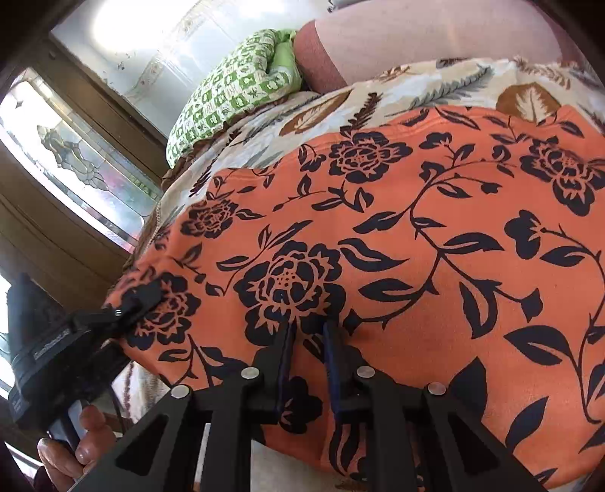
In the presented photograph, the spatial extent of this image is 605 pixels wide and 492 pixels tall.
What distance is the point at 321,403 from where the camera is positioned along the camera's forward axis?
3.76 inches

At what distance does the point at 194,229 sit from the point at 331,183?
0.138 meters

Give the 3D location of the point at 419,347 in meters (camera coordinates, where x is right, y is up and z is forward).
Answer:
(0.049, -0.035, 0.087)

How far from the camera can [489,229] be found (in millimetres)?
92

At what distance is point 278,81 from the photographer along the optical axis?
0.379 metres

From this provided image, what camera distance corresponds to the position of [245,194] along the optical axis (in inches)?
8.42

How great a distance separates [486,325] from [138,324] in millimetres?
236

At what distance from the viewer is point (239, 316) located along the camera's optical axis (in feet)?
0.469

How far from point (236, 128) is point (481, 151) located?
438 mm

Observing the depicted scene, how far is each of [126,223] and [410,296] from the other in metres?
1.122

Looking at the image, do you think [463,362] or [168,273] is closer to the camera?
[463,362]

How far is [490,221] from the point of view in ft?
0.305

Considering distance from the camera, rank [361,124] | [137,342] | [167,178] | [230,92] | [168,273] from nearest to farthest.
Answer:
[137,342] < [168,273] < [361,124] < [230,92] < [167,178]

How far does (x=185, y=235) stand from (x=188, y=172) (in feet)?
1.105

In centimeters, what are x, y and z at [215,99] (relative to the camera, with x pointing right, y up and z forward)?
(-18.5, 34.0, 35.8)

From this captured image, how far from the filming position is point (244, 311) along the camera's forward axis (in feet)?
0.470

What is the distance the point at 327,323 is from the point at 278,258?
61 millimetres

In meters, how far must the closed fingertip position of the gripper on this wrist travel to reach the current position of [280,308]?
0.020

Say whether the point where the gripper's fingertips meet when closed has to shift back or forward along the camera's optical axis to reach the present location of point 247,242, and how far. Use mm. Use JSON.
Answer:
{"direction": "forward", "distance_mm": 46}

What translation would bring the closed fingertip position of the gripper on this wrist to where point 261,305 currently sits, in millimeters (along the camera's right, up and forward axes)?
(-29, 12, 10)

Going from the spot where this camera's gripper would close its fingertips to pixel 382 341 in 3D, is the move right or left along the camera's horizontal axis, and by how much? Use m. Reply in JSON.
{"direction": "right", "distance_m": 0.033}

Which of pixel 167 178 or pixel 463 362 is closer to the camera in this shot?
pixel 463 362

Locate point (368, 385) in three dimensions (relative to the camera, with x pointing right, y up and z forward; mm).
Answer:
(21, -41, 71)

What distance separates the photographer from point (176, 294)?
16.9 cm

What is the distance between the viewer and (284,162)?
0.223 m

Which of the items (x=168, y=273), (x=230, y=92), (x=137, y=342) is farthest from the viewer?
(x=230, y=92)

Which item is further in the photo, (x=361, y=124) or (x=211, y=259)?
(x=361, y=124)
